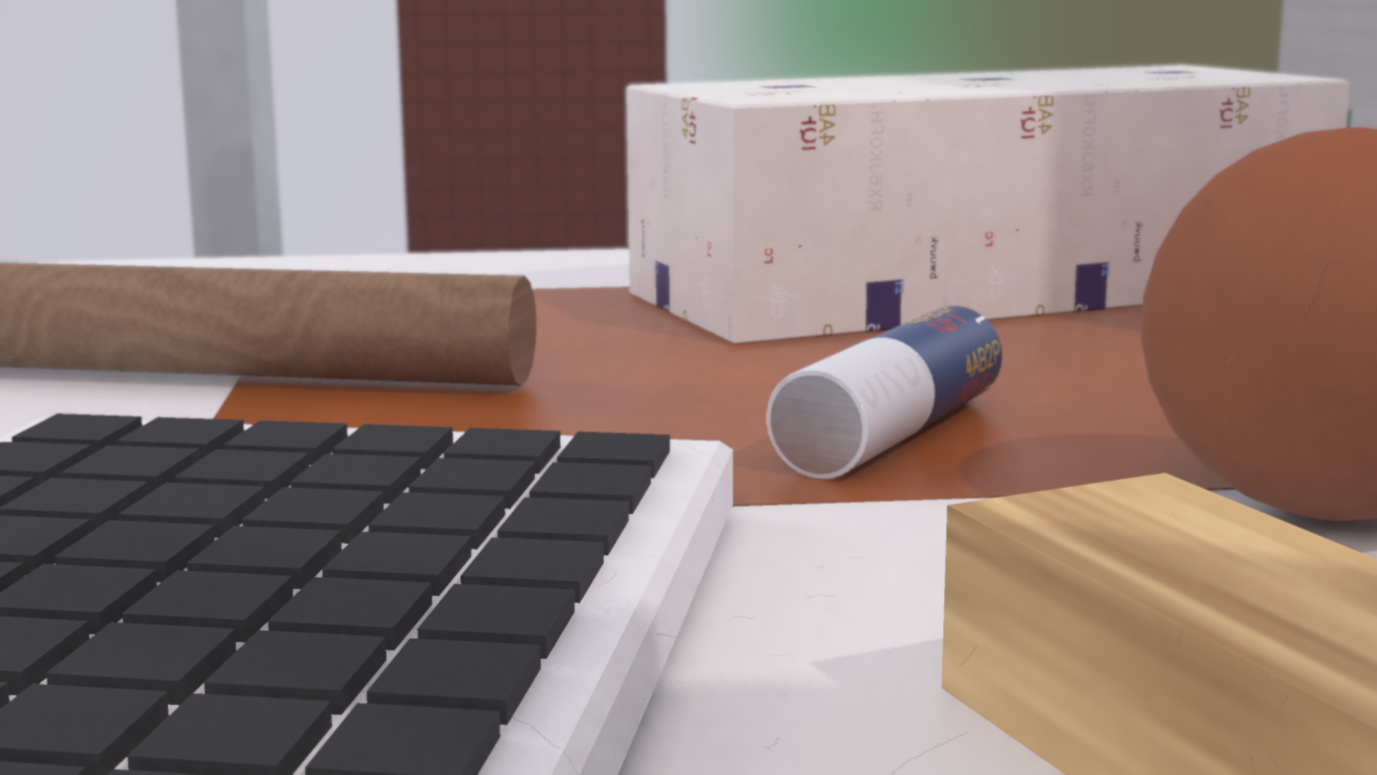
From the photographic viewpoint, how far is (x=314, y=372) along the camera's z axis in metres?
0.40

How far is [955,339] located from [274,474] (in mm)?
150

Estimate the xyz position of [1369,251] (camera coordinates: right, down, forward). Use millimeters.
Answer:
(105, -21, 273)

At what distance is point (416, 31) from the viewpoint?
189.0 cm

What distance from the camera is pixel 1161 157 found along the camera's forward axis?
1.582 ft

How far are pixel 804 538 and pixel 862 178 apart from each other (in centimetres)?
16.9

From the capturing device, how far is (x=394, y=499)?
0.28 m

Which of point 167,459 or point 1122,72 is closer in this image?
point 167,459

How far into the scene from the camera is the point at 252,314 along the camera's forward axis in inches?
15.70

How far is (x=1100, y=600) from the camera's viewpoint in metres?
0.20

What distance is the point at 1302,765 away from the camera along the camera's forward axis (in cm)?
17.5

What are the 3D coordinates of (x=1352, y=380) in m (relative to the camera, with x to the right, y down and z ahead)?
(0.102, -0.001, 0.273)

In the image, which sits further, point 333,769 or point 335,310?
point 335,310

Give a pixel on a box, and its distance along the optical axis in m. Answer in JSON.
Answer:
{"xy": [931, 189], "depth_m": 0.457}

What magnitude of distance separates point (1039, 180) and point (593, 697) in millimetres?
299

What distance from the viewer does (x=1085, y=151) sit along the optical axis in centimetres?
47.2

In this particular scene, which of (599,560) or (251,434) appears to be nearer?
(599,560)

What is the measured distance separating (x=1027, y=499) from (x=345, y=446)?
118 mm
